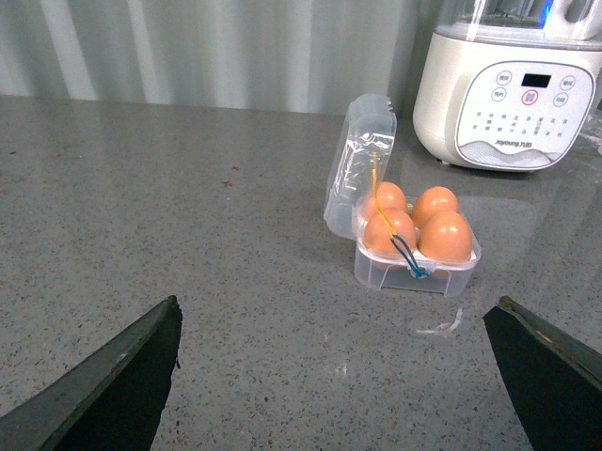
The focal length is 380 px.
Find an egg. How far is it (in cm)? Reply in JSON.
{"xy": [446, 235], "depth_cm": 29.2}
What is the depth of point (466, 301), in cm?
30.9
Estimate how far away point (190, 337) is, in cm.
26.2
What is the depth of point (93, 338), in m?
0.257
